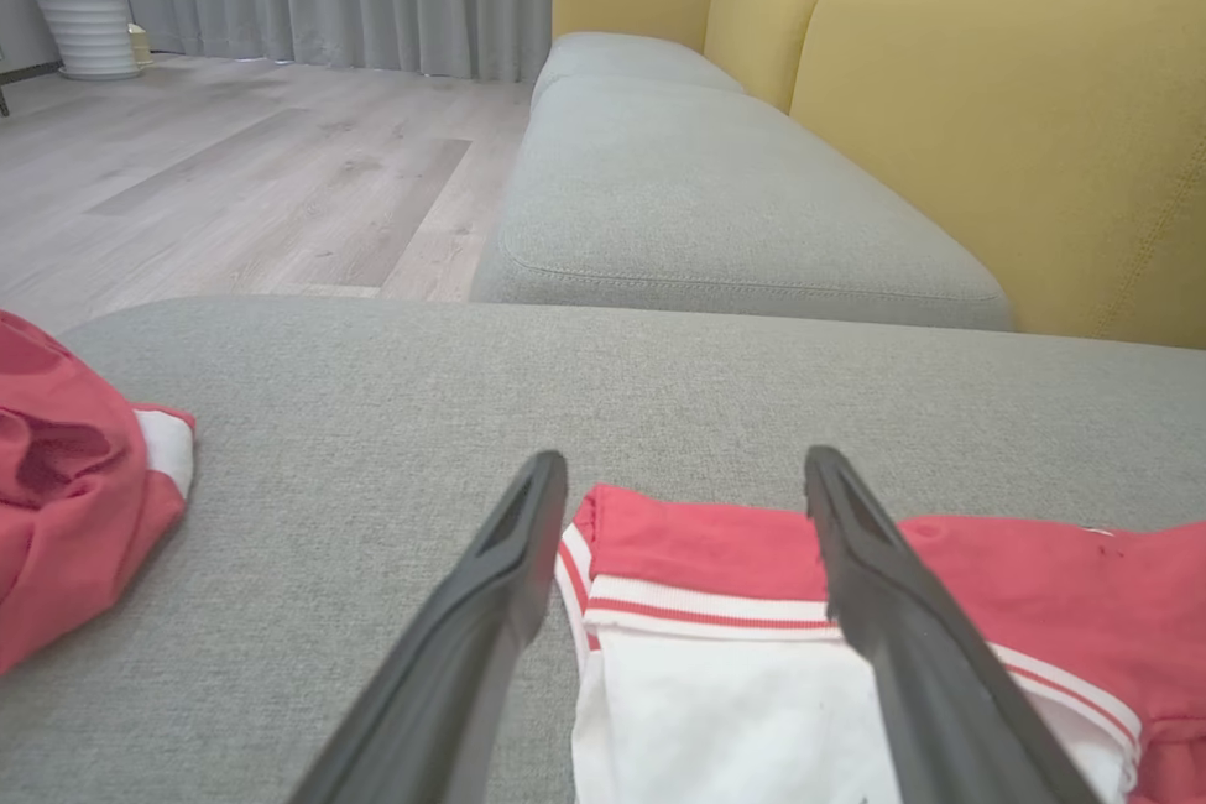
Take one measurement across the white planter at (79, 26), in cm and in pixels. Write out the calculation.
Real size ≈ 28.9 cm
Edge pixels: (49, 32), (126, 18)
Size in pixels = √((126 − 49)² + (32 − 18)²) = 78 px
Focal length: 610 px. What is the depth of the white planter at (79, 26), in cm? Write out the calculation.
Distance = focal length × real size ÷ size in pixels = 610 × 28.9 ÷ 78 = 226.0 cm
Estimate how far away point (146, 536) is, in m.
0.194
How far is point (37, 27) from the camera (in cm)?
221.6
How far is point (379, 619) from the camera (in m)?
0.192
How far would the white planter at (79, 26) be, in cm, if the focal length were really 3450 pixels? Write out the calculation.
Distance = focal length × real size ÷ size in pixels = 3450 × 28.9 ÷ 78 = 1278.3 cm
